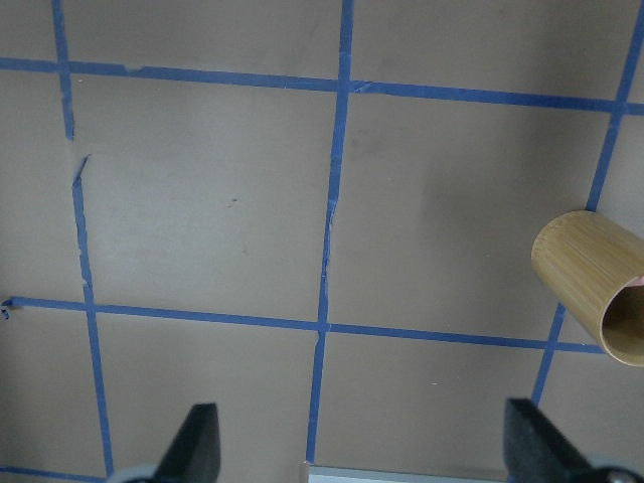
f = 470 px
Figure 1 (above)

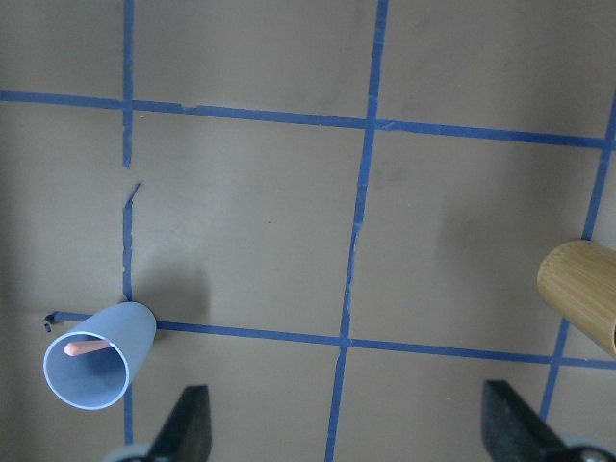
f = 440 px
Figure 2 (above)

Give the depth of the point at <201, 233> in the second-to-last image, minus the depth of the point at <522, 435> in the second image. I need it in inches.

13.3

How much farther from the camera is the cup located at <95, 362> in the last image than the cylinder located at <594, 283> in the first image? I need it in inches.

4.4

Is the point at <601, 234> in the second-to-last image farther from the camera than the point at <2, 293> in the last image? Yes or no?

no

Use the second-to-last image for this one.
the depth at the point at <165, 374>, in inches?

20.4

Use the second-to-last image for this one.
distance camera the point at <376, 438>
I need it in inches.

21.1

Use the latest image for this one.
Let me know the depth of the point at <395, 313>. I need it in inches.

19.3

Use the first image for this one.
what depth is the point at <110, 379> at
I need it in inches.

20.6

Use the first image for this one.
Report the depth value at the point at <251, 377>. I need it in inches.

20.2

